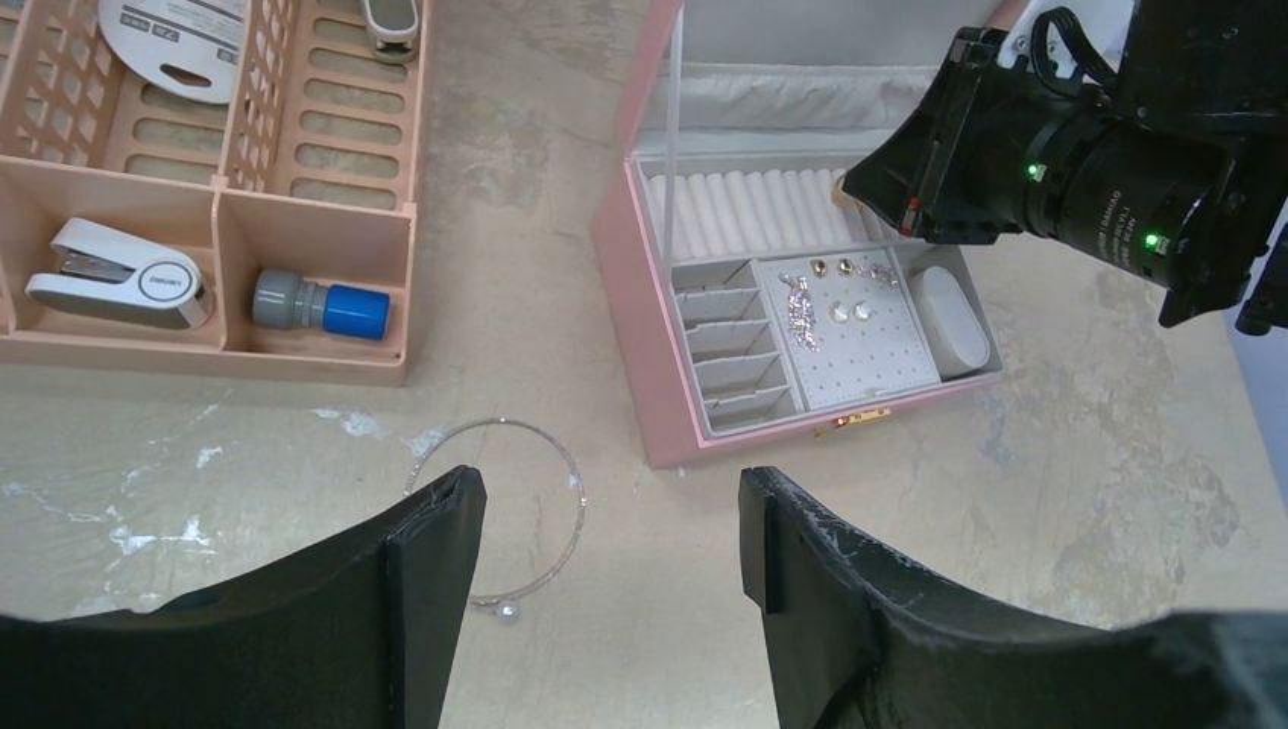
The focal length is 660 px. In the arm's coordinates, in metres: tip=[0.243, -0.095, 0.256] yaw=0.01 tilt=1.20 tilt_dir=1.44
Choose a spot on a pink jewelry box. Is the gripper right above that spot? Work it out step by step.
Pink jewelry box: at (789, 82)
Where the gripper would land: (494, 556)
Gap right in the image ≈ 0.133 m
Gap up in the image ≈ 0.260 m
Image right, in the arm's axes = (cos(yaw), sin(yaw)) = (cos(0.01), sin(0.01)) = (1.000, 0.010)
Image up, in the arm's axes = (-sin(yaw), cos(yaw)) = (-0.010, 1.000)
Move = gap right × image right + gap up × image up = 0.133 × (1.000, 0.010) + 0.260 × (-0.010, 1.000) = (0.130, 0.261) m
New position = tip + move = (0.243, -0.095) + (0.130, 0.261) = (0.373, 0.166) m
Length of the move = √(0.130² + 0.261²) = 0.292 m
Lined up (within 0.02 m)? 0.292 ≥ 0.02, so no
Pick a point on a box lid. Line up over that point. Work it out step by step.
Box lid: at (864, 34)
Where the gripper would land: (494, 556)
Gap right in the image ≈ 0.168 m
Gap up in the image ≈ 0.281 m
Image right, in the arm's axes = (cos(yaw), sin(yaw)) = (cos(0.01), sin(0.01)) = (1.000, 0.010)
Image up, in the arm's axes = (-sin(yaw), cos(yaw)) = (-0.010, 1.000)
Move = gap right × image right + gap up × image up = 0.168 × (1.000, 0.010) + 0.281 × (-0.010, 1.000) = (0.165, 0.283) m
New position = tip + move = (0.243, -0.095) + (0.165, 0.283) = (0.408, 0.188) m
Length of the move = √(0.165² + 0.283²) = 0.328 m
Lined up before the move (within 0.02 m)? 0.328 ≥ 0.02, so no
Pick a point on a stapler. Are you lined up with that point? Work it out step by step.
Stapler: at (126, 280)
Where the gripper would land: (494, 556)
Gap right in the image ≈ -0.181 m
Gap up in the image ≈ 0.112 m
Image right, in the arm's axes = (cos(yaw), sin(yaw)) = (cos(0.01), sin(0.01)) = (1.000, 0.010)
Image up, in the arm's axes = (-sin(yaw), cos(yaw)) = (-0.010, 1.000)
Move = gap right × image right + gap up × image up = -0.181 × (1.000, 0.010) + 0.112 × (-0.010, 1.000) = (-0.182, 0.110) m
New position = tip + move = (0.243, -0.095) + (-0.182, 0.110) = (0.061, 0.015) m
Length of the move = √((-0.182)² + 0.110²) = 0.213 m
Lined up (within 0.02 m)? 0.213 ≥ 0.02, so no
